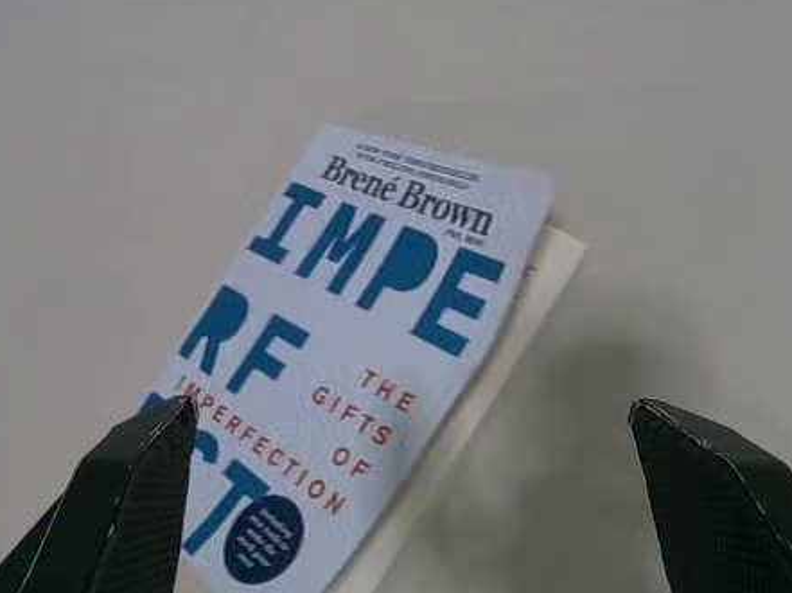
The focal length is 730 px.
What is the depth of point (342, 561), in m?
0.269
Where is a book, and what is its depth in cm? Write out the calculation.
Location: (354, 390)
Edge pixels: (194, 563), (461, 156)
Size in the image = sqrt((461 - 194)^2 + (563 - 156)^2) = 487 px
Actual size: about 19.9 cm
Distance = focal length * actual size / size in the image = 730 * 19.9 / 487 = 29.8 cm
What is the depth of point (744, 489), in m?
0.081
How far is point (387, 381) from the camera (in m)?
0.277
